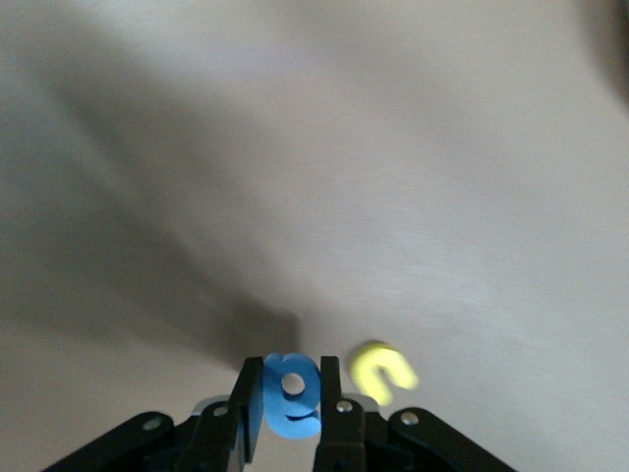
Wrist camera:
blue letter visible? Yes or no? Yes
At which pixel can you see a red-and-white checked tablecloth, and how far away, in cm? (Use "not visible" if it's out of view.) not visible
